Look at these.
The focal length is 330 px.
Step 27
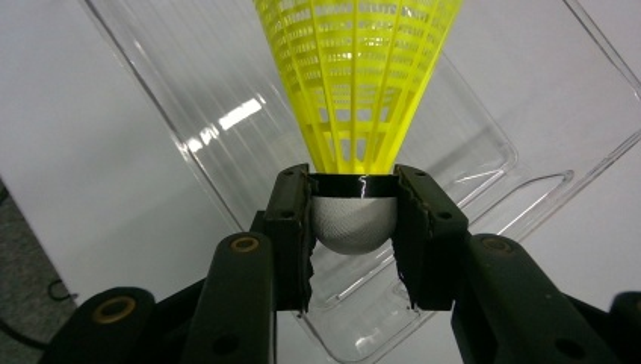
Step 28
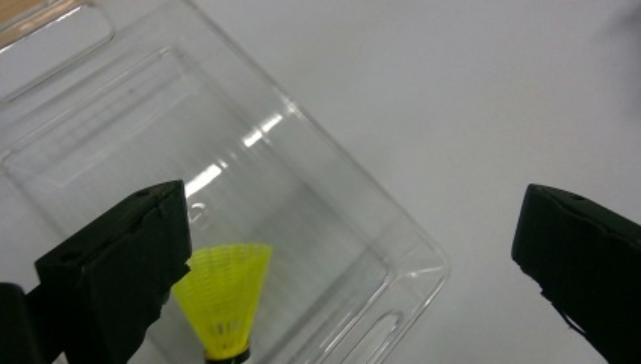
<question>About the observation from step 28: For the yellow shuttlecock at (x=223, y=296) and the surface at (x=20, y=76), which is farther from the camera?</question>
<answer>The surface at (x=20, y=76)</answer>
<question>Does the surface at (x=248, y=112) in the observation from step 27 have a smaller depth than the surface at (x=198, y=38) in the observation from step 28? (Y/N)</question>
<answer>Y</answer>
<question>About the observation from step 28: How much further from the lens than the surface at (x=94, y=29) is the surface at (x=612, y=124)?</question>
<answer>48 millimeters</answer>
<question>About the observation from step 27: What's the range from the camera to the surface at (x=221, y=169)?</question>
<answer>180 millimeters</answer>
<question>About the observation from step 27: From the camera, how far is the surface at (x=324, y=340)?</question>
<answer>174 millimeters</answer>
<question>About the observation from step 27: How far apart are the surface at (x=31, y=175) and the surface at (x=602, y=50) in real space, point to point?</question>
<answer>357 millimeters</answer>
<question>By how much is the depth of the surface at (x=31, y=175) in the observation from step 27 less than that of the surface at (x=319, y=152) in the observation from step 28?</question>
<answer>89 millimeters</answer>
